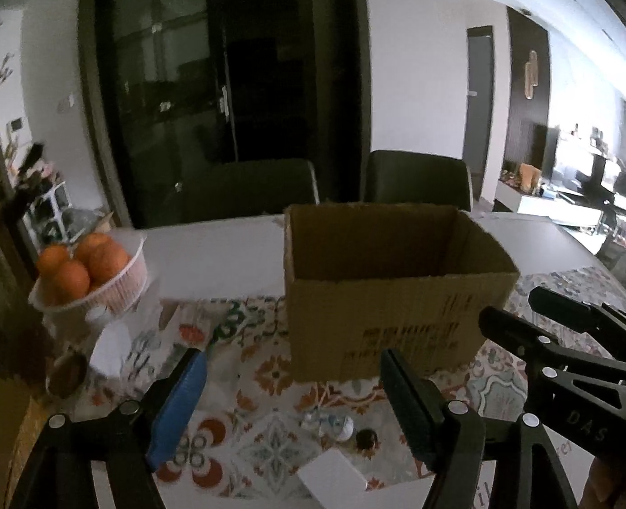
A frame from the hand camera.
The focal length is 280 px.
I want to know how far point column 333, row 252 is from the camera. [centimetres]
about 36.2 centimeters

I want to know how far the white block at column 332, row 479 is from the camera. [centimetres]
about 18.2 centimeters

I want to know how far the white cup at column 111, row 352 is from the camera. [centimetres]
about 21.0 centimeters

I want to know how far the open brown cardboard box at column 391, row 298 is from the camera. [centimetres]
about 22.3 centimeters

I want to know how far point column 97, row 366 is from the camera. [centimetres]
about 18.8 centimeters

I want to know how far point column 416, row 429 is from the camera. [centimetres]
about 6.9 centimeters

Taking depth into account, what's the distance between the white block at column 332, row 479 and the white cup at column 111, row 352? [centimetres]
about 24.4 centimeters

